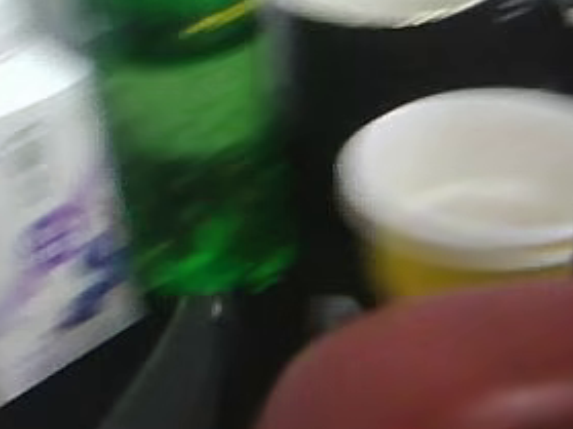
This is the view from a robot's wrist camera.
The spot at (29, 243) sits 30 cm from the camera.
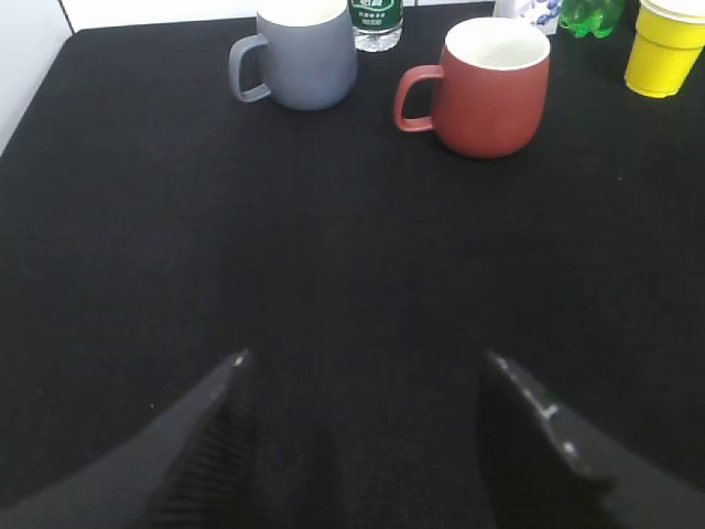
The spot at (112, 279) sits 37 cm from the camera.
